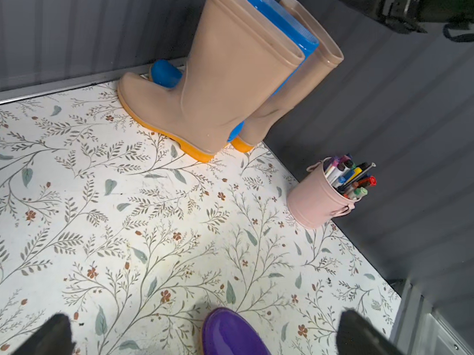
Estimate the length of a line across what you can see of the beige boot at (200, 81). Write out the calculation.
Physical size ≈ 27.3 cm
Opposite edges: (155, 131), (262, 14)
Size in the image = sqrt((262 - 155)^2 + (131 - 14)^2) = 159 px
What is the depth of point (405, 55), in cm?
51.9
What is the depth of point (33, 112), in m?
0.489
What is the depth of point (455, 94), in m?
0.490
